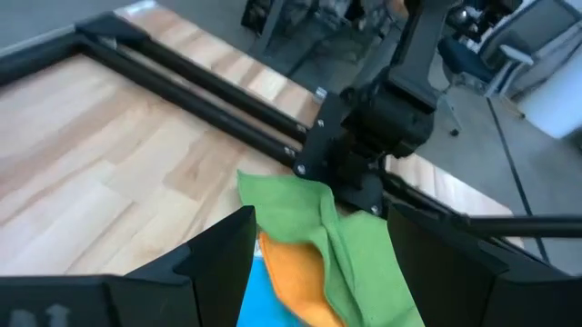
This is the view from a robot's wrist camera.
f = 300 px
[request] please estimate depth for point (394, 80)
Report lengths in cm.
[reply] 28.7 centimeters
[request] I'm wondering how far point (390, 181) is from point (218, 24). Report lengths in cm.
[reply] 210.1 centimeters
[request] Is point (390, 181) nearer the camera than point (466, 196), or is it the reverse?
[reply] point (390, 181)
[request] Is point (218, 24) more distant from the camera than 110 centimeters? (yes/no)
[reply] yes
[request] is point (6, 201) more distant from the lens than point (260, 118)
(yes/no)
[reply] no
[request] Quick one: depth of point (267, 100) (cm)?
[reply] 46.1 centimeters
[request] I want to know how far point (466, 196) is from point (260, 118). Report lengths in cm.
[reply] 38.6 centimeters
